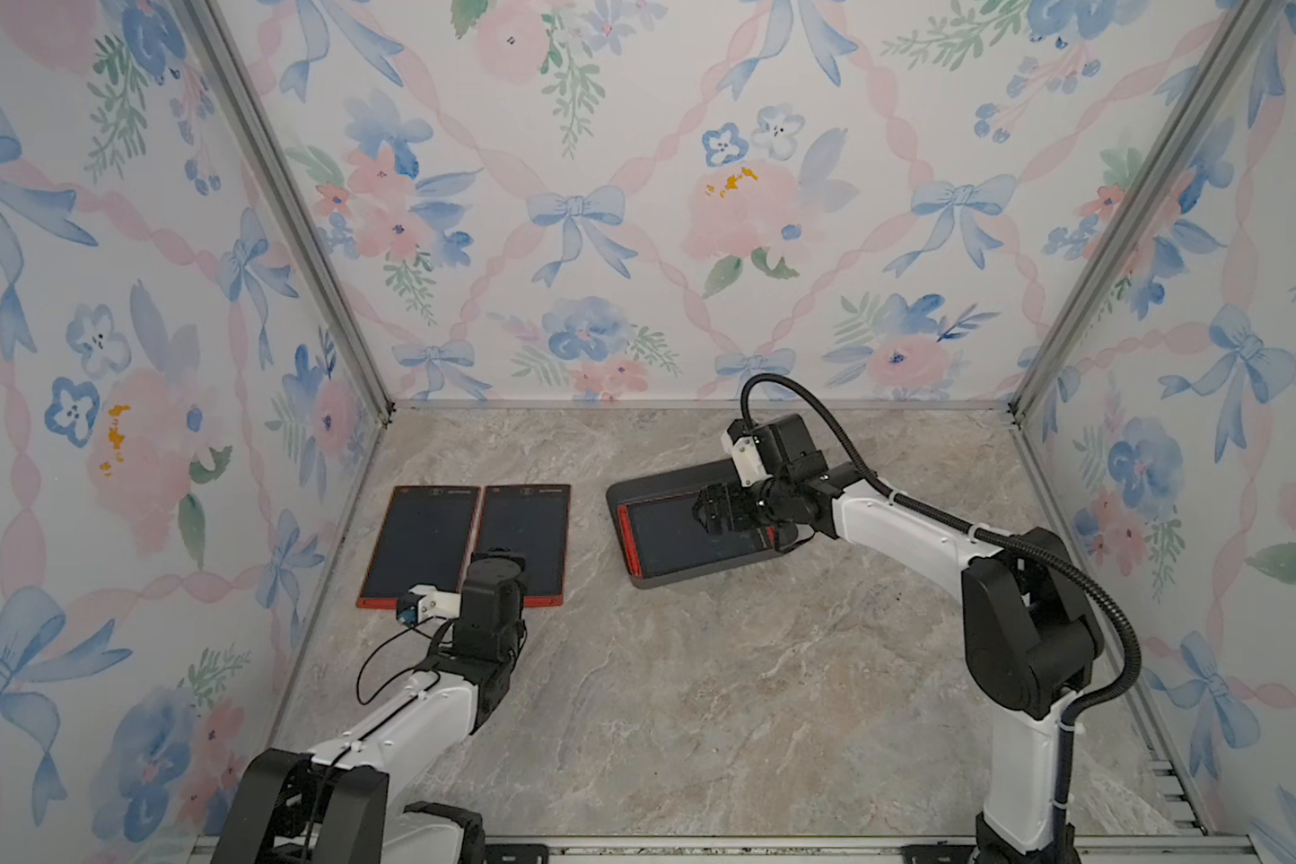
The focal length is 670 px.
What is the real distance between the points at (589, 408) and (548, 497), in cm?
21.4
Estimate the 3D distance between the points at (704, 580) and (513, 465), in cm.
38.9
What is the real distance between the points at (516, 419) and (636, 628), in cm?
47.1
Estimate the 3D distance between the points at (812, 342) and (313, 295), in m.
0.815
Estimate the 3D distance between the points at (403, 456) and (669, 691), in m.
0.617
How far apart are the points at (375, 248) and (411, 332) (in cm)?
15.8
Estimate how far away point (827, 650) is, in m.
0.938
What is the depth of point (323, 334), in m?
1.078
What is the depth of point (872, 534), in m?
0.665
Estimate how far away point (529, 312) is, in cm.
111.4
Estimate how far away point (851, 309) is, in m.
1.112
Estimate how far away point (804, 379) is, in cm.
123.2
